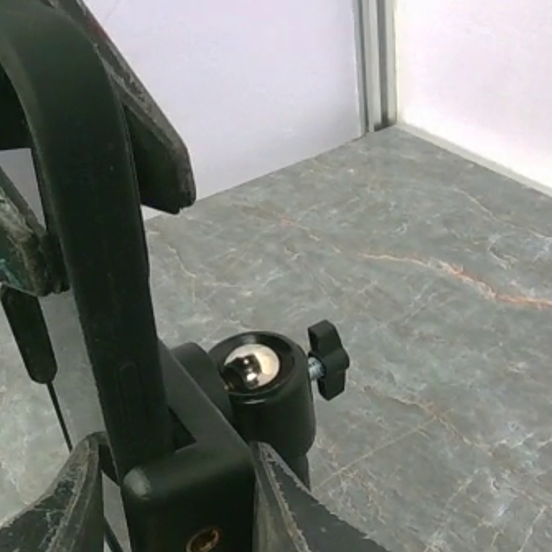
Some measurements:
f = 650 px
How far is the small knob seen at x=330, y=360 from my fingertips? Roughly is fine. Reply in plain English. From the fingertips, the distance to the small knob seen at x=330, y=360 comes to 4 inches.
